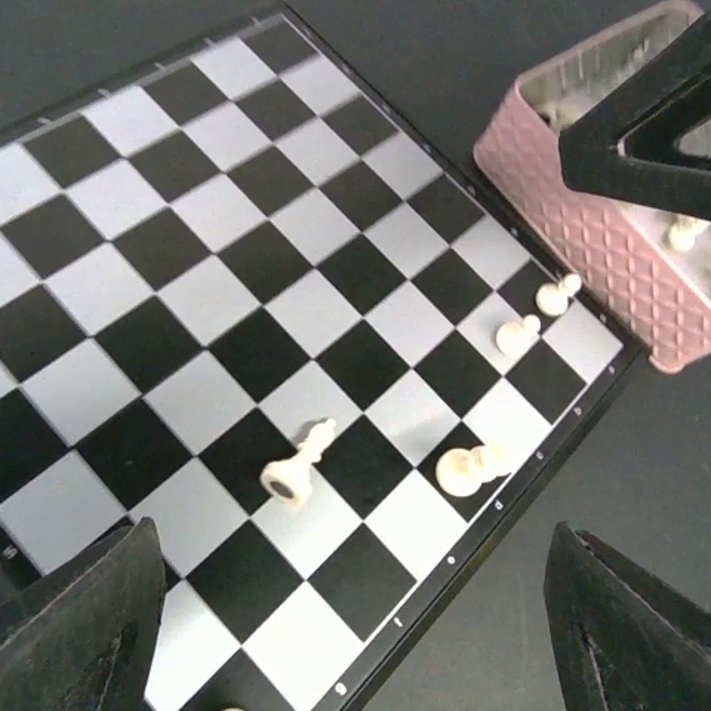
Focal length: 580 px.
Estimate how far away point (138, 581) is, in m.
0.085
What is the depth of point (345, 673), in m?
0.209
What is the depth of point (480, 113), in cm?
34.9
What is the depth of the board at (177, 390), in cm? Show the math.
Actual size ≈ 26.8 cm
Edges: (7, 565), (422, 141)
Apparent size = sqrt((422 - 7)^2 + (565 - 141)^2) = 593 px
Distance from the camera = focal length * actual size / apparent size = 580 * 26.8 / 593 = 26.2 cm
